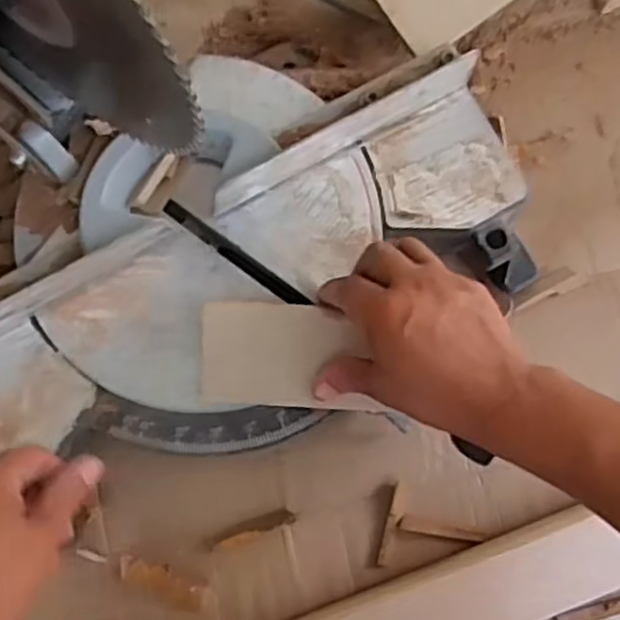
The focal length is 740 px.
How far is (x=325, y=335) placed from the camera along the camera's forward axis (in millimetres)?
542

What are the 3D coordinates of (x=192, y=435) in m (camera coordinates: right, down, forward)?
(-0.084, 0.093, 0.527)

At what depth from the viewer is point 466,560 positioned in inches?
21.39

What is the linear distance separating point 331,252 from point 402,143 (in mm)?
97

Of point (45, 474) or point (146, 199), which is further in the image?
point (146, 199)

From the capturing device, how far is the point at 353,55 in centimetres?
63.3

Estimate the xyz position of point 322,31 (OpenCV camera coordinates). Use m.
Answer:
(0.011, -0.220, 0.630)

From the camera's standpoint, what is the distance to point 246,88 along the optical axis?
1.810 ft

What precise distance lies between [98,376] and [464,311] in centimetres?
25.1

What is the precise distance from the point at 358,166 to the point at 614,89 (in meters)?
0.239

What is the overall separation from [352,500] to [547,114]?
35.3 centimetres

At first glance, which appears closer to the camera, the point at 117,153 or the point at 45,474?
the point at 45,474

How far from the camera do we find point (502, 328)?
0.439 metres

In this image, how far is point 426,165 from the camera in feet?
1.784

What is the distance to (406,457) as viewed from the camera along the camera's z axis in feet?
1.887

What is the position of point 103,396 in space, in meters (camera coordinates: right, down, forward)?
(-0.149, 0.065, 0.531)

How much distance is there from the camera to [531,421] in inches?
15.39

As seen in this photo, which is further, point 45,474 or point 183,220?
point 183,220

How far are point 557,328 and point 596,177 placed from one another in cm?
12.7

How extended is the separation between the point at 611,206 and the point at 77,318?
430mm

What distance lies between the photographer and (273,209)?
537mm
